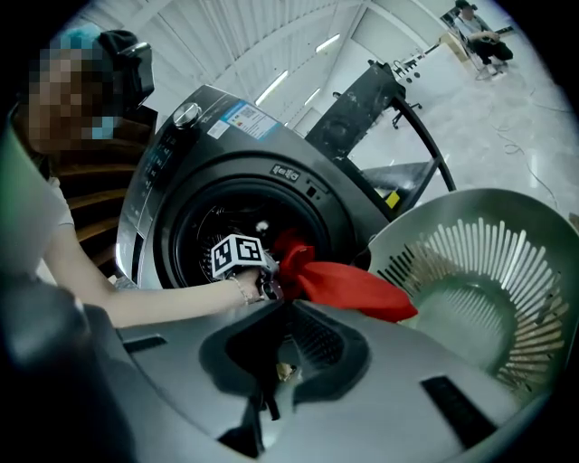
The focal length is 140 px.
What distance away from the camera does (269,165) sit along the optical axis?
0.253 m

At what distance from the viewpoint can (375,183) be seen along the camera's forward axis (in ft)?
2.630

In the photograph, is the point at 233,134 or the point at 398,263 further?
the point at 398,263

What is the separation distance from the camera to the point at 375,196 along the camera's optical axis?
1.547ft

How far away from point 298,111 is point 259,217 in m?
5.405

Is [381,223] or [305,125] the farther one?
[305,125]

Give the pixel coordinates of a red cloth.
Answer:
(348, 286)

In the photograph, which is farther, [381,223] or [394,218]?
[394,218]

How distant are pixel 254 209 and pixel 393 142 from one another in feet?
8.674

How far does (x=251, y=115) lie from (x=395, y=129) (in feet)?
9.852

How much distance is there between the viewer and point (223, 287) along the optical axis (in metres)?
0.211

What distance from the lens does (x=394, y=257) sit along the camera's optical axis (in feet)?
0.820

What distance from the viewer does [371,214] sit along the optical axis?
0.308 m

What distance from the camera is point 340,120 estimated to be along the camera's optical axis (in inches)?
14.23

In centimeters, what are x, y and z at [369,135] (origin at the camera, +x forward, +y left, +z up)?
(271.1, -193.7, 243.2)

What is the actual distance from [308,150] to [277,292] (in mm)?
304

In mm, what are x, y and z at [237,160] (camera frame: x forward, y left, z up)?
(240, 107, 142)

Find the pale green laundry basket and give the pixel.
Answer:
[480,270]

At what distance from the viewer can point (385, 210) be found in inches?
19.30
